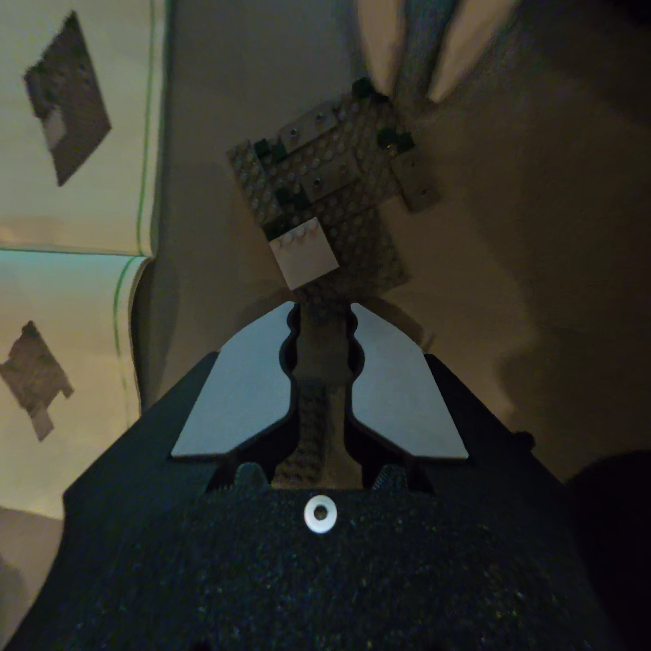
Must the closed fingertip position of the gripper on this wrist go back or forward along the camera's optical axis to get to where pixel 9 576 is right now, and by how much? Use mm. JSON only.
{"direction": "forward", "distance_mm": 60}

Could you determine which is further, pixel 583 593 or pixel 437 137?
pixel 437 137

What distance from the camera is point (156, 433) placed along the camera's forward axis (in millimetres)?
66

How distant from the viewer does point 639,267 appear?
5.61 inches

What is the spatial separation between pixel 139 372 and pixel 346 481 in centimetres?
15.4

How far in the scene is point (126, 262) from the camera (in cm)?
17.0

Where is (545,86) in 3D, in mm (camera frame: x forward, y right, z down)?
(146, 117, -127)

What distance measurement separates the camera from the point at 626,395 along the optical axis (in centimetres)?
14.5

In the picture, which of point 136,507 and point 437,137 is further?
point 437,137

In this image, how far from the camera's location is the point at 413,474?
0.063m

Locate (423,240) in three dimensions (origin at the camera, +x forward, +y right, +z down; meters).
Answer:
(0.158, 0.056, -0.049)

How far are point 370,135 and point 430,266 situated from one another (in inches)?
3.28

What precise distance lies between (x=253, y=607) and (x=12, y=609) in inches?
12.88

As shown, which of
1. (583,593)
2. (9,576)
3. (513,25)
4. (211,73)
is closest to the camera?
(583,593)

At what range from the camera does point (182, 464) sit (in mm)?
60

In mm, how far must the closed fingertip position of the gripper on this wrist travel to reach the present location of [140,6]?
226

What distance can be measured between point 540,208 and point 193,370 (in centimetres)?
18.7

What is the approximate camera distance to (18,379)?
186 mm

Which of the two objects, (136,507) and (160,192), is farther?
(160,192)

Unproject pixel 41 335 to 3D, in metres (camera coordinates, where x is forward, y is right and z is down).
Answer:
(0.173, -0.180, 0.006)

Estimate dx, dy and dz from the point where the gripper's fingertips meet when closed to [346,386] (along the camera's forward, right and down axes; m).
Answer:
(0.023, 0.014, 0.046)

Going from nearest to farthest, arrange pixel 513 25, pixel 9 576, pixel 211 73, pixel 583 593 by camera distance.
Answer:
pixel 583 593, pixel 513 25, pixel 211 73, pixel 9 576

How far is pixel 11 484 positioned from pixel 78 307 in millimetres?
153

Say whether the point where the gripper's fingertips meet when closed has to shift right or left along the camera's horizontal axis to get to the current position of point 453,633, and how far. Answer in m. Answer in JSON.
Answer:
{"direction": "right", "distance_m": 0.019}

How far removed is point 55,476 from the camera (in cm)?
19.4

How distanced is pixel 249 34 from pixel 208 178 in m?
0.089

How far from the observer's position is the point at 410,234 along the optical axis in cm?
15.9
